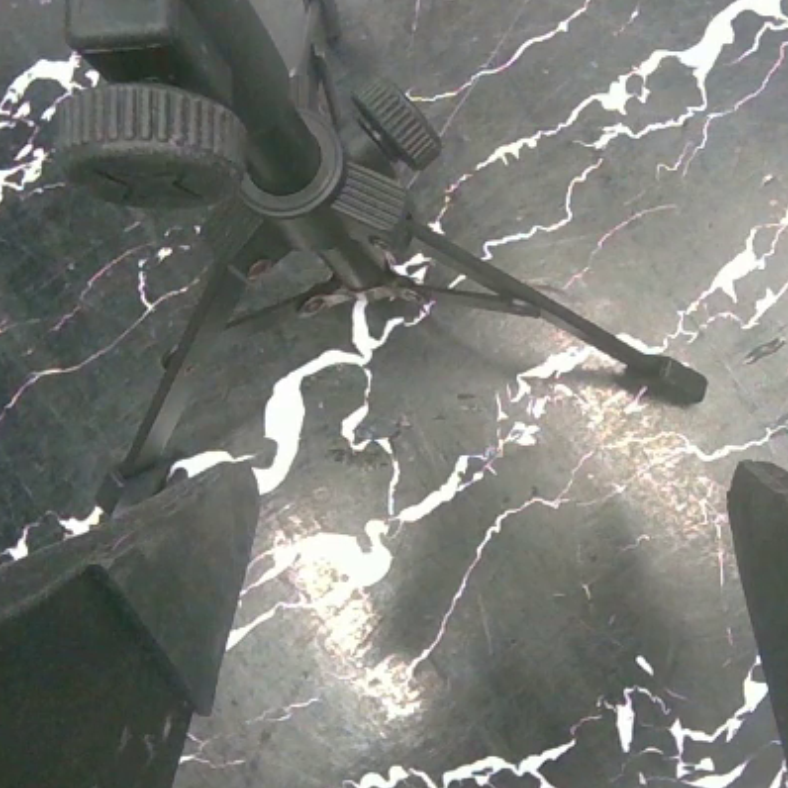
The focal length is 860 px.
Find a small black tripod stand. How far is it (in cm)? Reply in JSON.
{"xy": [230, 133], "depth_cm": 10.3}
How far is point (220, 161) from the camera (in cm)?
10.2
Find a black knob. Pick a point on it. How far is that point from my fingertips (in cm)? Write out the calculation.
Where the fingertips would meet: pixel (491, 479), depth: about 14.9 cm
Black knob: pixel (147, 141), depth: about 9.6 cm
Ahead = object depth - fingertip depth = 9.6 - 14.9 = -5.3 cm
Right of the fingertips: about -3.8 cm
Down from the fingertips: about -4.5 cm
Total distance = sqrt(ahead^2 + right^2 + down^2) = sqrt((-5.3)^2 + (-3.8)^2 + (-4.5)^2) = 7.9 cm
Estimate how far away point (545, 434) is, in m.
0.248
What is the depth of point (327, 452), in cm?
25.0
